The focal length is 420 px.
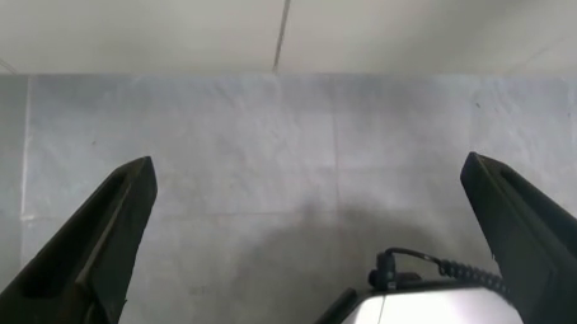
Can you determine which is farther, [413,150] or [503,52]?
[413,150]

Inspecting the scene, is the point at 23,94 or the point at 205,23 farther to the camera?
the point at 23,94

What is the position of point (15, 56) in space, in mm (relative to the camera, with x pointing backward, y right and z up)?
(-584, -386, 149)

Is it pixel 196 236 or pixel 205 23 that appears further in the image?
pixel 196 236

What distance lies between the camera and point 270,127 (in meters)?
0.799

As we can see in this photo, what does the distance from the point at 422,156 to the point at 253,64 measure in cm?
38.5

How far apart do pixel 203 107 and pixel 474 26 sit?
1.554 feet

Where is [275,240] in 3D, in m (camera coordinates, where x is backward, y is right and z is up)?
(-0.760, -0.025, -0.145)

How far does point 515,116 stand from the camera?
858 mm

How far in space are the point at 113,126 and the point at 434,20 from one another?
56.9 cm

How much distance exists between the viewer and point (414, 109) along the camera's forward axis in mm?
835

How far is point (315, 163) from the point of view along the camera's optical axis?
79.6cm

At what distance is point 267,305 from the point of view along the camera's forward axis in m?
0.736

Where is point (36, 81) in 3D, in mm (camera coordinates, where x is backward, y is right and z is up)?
(-757, -464, 147)

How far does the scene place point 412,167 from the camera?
812mm

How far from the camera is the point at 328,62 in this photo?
674 millimetres

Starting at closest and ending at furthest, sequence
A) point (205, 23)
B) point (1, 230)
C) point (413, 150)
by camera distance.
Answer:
point (205, 23), point (1, 230), point (413, 150)

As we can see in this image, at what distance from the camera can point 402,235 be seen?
78.4 cm

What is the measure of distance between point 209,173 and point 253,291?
0.763ft

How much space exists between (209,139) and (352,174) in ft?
0.923

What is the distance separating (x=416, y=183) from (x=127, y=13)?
1.903 feet

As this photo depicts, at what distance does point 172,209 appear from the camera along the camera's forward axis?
2.471ft

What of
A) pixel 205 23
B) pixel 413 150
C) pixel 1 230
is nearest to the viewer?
pixel 205 23
